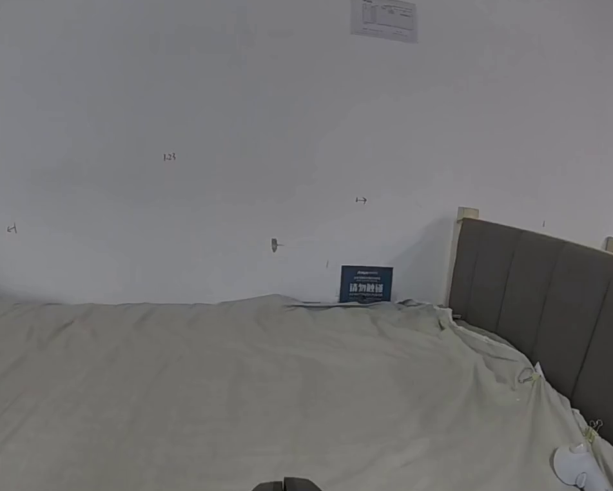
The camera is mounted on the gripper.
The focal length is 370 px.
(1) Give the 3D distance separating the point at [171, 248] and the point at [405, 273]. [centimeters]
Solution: They're about 78.8 centimeters apart.
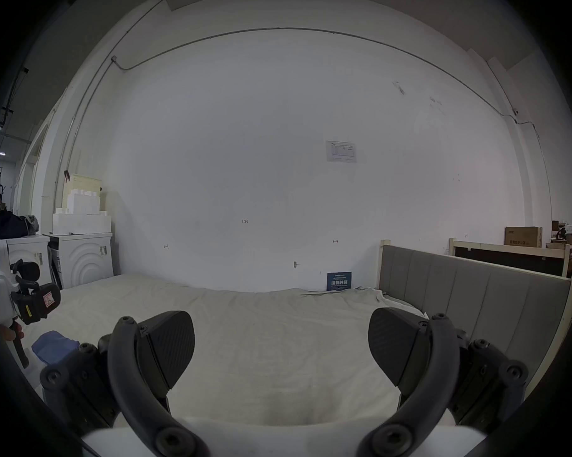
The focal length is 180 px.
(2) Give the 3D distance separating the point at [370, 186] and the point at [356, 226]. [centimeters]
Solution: They're about 31.4 centimeters apart.
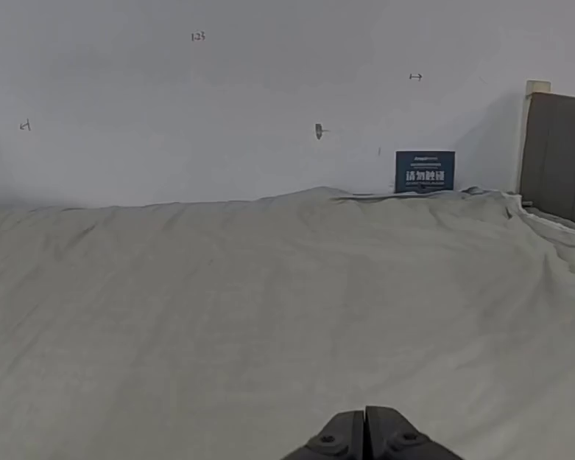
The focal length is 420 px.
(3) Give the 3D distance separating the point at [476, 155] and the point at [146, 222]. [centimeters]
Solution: They're about 94.2 centimeters apart.
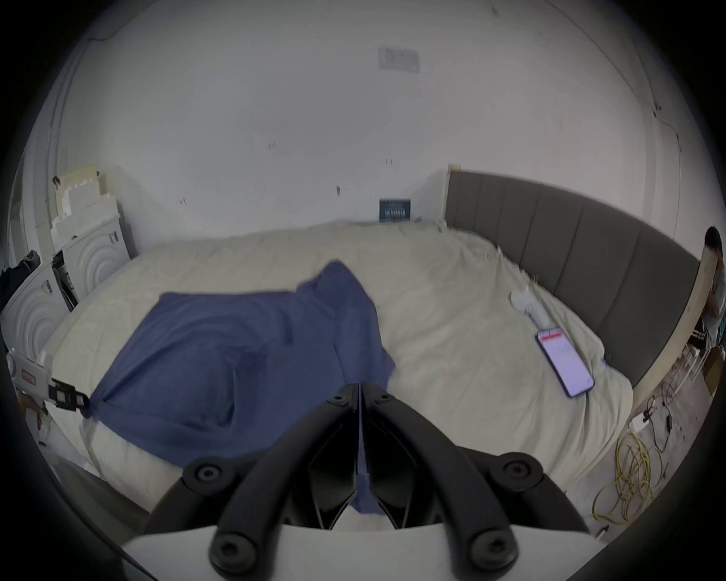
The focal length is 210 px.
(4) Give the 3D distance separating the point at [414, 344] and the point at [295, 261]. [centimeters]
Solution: They're about 46.2 centimeters apart.
